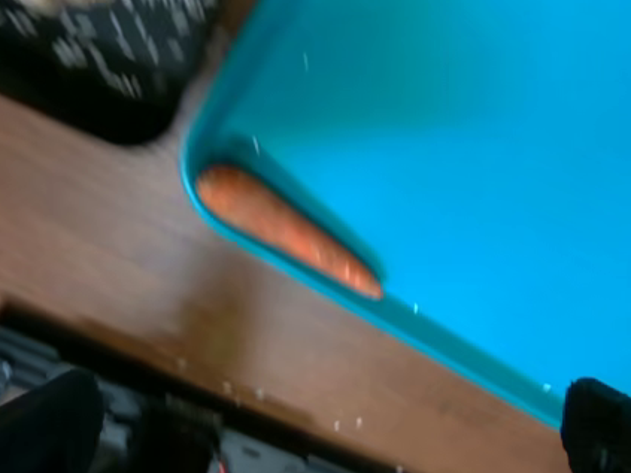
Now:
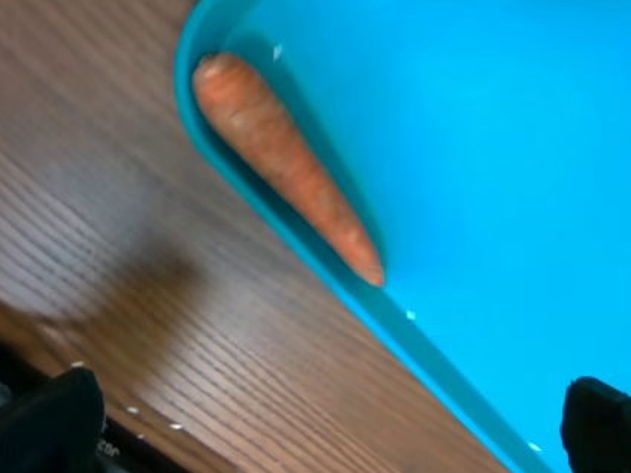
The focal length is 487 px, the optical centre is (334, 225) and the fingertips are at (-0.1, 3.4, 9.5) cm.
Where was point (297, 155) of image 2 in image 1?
[287, 225]
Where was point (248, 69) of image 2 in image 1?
[232, 174]
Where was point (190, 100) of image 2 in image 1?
[199, 200]
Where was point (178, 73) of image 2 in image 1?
[186, 188]
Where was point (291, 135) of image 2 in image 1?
[279, 211]
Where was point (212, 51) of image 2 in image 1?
[204, 168]
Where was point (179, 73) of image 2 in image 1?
[187, 188]
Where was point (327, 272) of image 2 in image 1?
[335, 295]
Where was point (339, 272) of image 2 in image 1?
[346, 292]
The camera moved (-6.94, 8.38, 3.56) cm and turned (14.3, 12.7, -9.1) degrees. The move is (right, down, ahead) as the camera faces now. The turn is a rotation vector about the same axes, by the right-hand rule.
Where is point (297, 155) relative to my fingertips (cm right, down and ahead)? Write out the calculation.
Match in image 1: (287, 225)
Lens distortion: small
With the camera's turn undone = (287, 225) rotated by (-14.3, -12.7, 9.1) degrees = (161, 335)
Shift in y = 335 - 155 = 180 px
Pixels from centre = 335 - 225 = 110 px
Depth = (focal length · move down - pixels from centre · move ahead) / shift = (487 · 8.38 - 110 · 3.56) / 180 = (4081.06 - 391.6) / 180 = 3689.46 / 180 = 20.5 cm
Right of the camera = (x - centre x) · depth / focal length = (297 - 334) · 20.5 / 487 = -1.6 cm
Down from the camera = (y - centre y) · depth / focal length = (155 - 225) · 20.5 / 487 = -2.9 cm
Offset = (right, down, depth) - fingertips = (-1.6, -2.9, 20.5) - (-0.1, 3.4, 9.5) = (-1.5, -6.3, 11.0) cm
Would closing now pinch that exact spot? no
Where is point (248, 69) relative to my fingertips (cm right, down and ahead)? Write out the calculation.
Match in image 1: (232, 174)
Lens distortion: small
With the camera's turn undone = (232, 174) rotated by (-14.3, -12.7, 9.1) degrees = (112, 271)
Shift in y = 271 - 69 = 202 px
Pixels from centre = 271 - 225 = 46 px
Depth = (focal length · move down - pixels from centre · move ahead) / shift = (487 · 8.38 - 46 · 3.56) / 202 = (4081.06 - 163.76) / 202 = 3917.3 / 202 = 19.4 cm
Right of the camera = (x - centre x) · depth / focal length = (248 - 334) · 19.4 / 487 = -3.4 cm
Down from the camera = (y - centre y) · depth / focal length = (69 - 225) · 19.4 / 487 = -6.2 cm
Offset = (right, down, depth) - fingertips = (-3.4, -6.2, 19.4) - (-0.1, 3.4, 9.5) = (-3.3, -9.6, 9.9) cm
Would closing now pinch that exact spot? no
